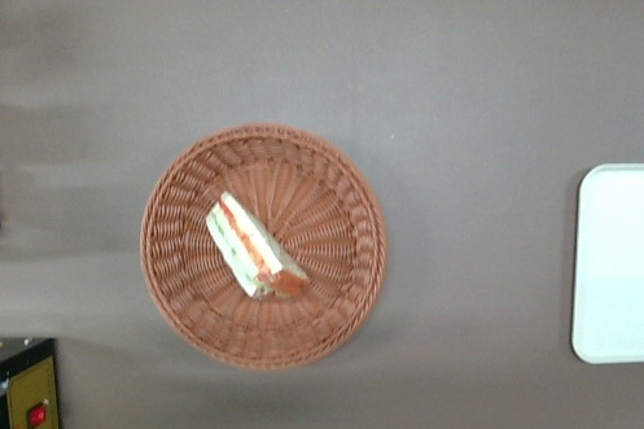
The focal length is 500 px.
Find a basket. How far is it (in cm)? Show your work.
Position in the image: (182, 292)
Endpoints: (176, 159), (352, 335)
Apparent size = sqrt((352 - 176)^2 + (335 - 159)^2) = 249 px
Real size: about 29.1 cm
Depth = focal length * real size / apparent size = 500 * 29.1 / 249 = 58.4 cm
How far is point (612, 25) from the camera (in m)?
0.625
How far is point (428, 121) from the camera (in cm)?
63.3
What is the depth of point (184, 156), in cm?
57.5
